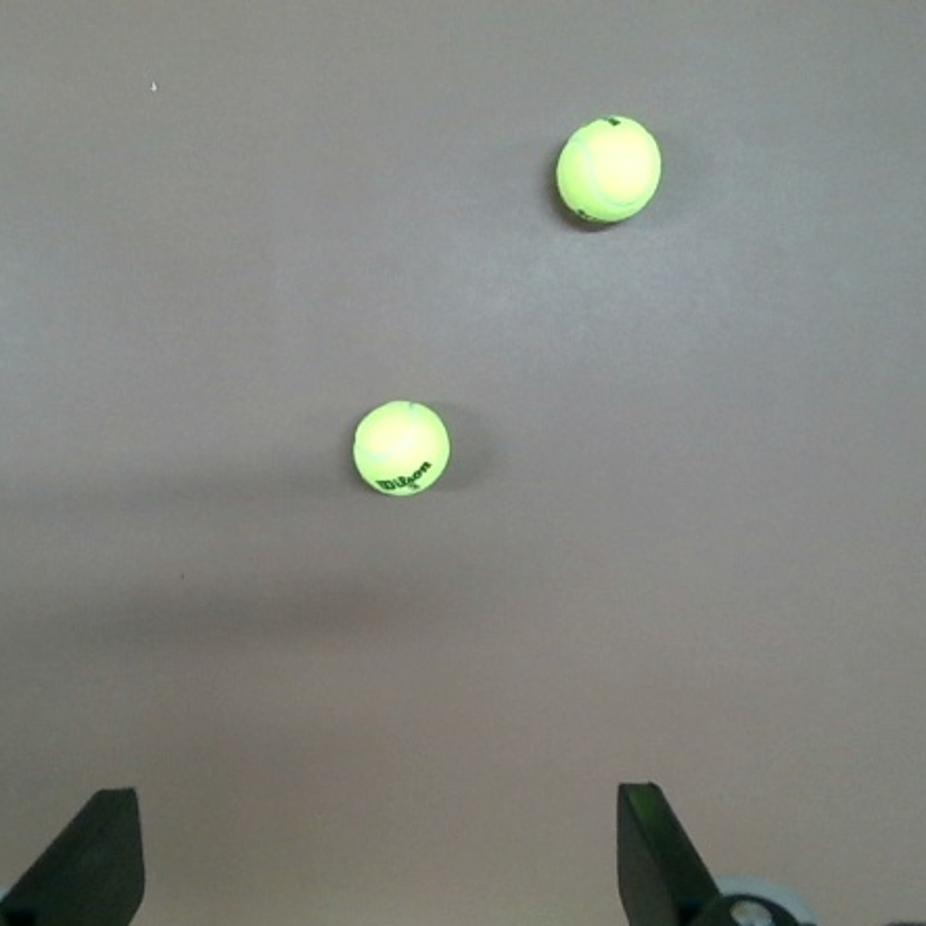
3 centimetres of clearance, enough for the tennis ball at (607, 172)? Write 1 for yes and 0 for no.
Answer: 0
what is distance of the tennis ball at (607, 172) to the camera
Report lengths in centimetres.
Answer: approximately 52 centimetres
